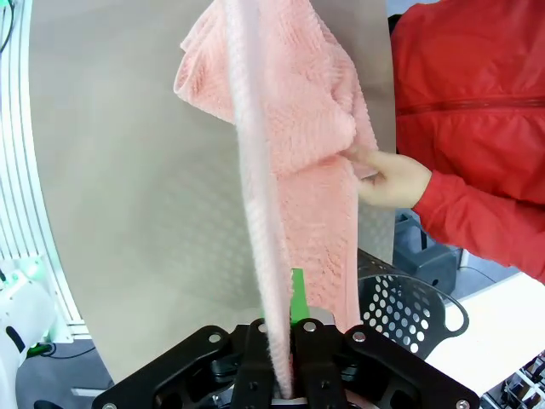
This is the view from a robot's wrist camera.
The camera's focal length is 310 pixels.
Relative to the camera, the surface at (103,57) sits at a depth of 14.6 in.
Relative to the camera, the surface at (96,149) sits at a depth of 16.0 in.
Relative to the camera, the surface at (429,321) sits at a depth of 15.4 in.
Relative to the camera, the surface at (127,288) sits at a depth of 18.7 in.
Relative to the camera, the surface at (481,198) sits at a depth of 13.8 in.
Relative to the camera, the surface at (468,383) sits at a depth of 32.9 in.
